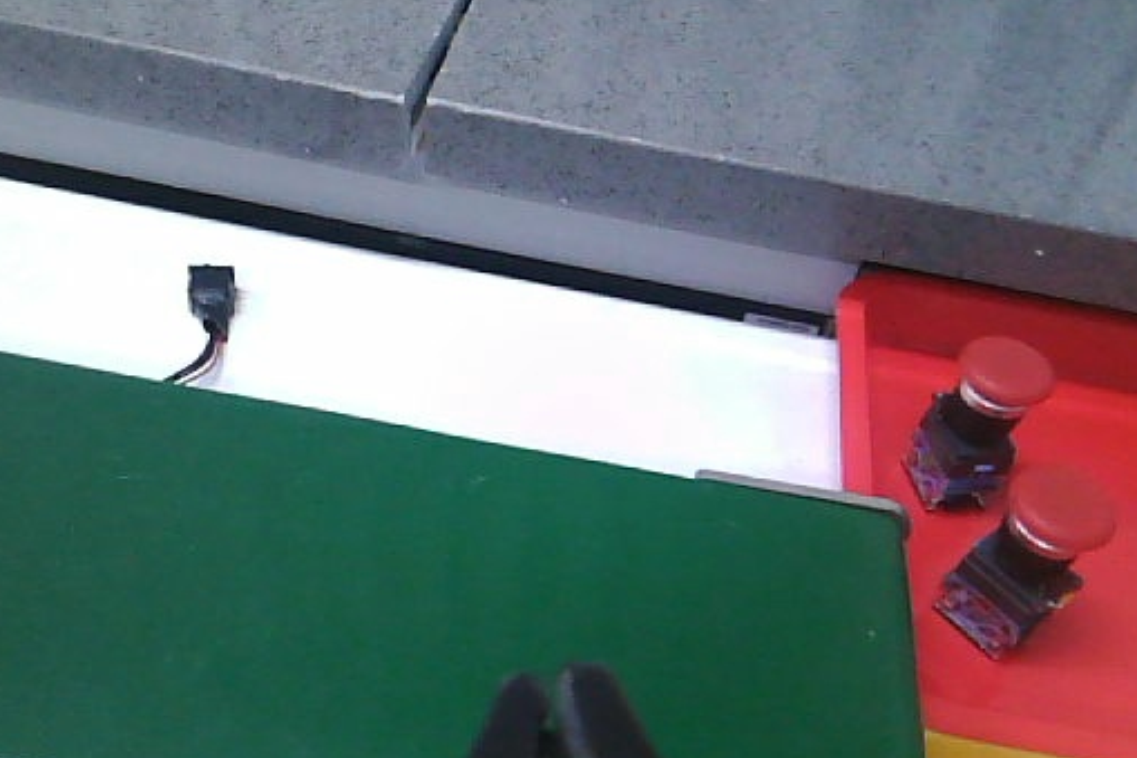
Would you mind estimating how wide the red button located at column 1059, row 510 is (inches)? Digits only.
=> 1.4
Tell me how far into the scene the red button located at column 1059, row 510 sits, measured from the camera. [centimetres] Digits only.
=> 39.8
